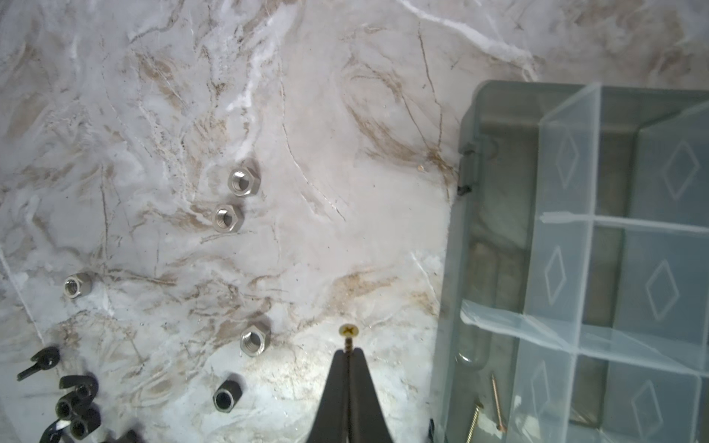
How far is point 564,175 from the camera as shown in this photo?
167 mm

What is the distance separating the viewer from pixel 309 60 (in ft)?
0.740

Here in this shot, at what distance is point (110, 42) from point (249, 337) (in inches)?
12.25

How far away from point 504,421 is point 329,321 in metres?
0.158

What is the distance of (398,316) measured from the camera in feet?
0.708

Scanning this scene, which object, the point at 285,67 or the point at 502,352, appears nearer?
the point at 502,352

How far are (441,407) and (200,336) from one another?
21.8 cm

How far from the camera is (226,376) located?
0.236 m

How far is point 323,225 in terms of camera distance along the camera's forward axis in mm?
224

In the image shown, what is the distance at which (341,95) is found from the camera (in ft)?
0.728

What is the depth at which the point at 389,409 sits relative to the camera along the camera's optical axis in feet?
0.711

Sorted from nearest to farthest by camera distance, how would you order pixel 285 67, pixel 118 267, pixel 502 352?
pixel 502 352, pixel 285 67, pixel 118 267

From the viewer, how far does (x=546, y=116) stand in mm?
190

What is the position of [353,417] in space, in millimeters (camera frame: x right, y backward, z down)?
(0, -65, 47)

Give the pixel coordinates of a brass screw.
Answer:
(348, 331)

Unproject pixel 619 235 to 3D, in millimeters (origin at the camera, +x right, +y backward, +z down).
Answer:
(201, -194, 10)

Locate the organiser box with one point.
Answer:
[455, 288]

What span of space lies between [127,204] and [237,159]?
0.411 ft

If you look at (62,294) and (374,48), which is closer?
(374,48)
